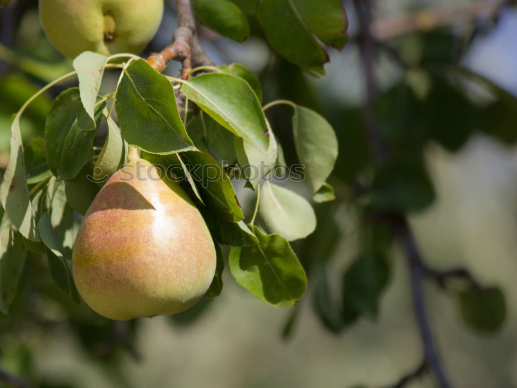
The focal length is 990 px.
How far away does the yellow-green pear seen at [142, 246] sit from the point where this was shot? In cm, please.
50.1 centimeters.
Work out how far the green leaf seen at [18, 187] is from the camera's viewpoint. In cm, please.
52.3 centimeters.
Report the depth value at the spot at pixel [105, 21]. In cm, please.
59.0 centimeters.
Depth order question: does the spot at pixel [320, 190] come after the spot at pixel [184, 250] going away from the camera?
Yes.
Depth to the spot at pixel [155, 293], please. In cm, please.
49.8 centimeters.
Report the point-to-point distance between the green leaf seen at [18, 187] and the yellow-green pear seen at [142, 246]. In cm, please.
7.7 centimeters.
